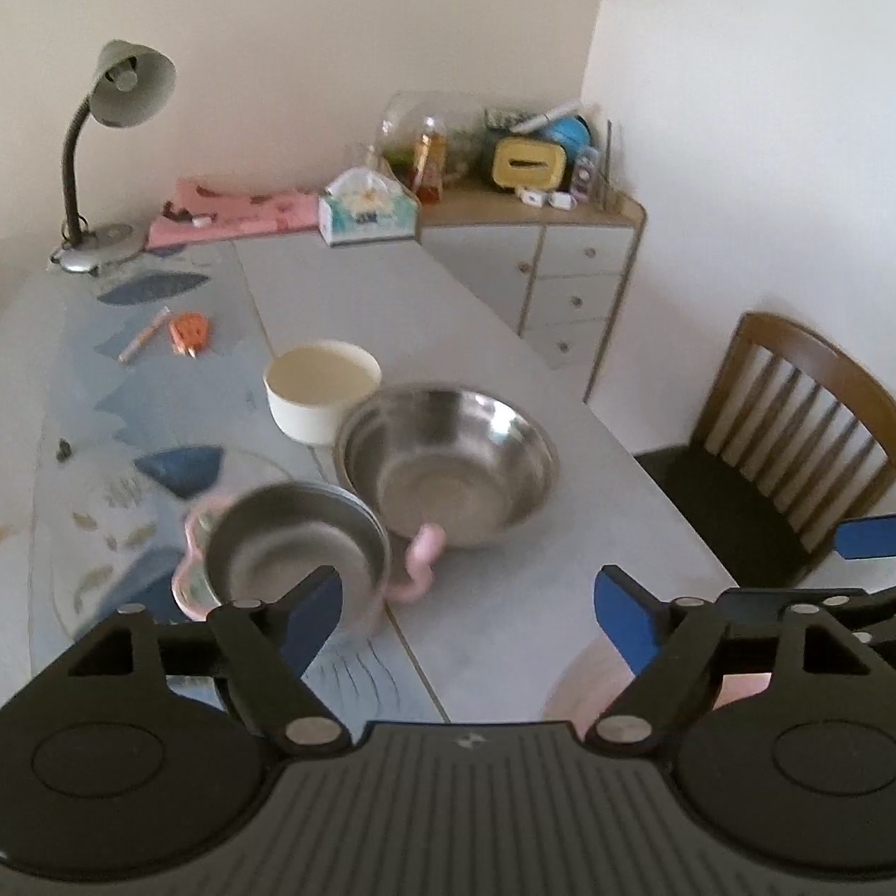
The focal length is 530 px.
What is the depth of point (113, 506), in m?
0.40
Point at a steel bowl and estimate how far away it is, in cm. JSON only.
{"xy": [449, 464], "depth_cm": 49.8}
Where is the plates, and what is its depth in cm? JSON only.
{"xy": [581, 684], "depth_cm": 32.1}
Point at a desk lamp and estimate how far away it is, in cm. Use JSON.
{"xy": [132, 87], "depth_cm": 53.8}
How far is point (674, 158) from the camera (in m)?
1.05
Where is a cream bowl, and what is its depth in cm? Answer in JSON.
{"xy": [321, 387], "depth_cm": 53.0}
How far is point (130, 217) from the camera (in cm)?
90.0
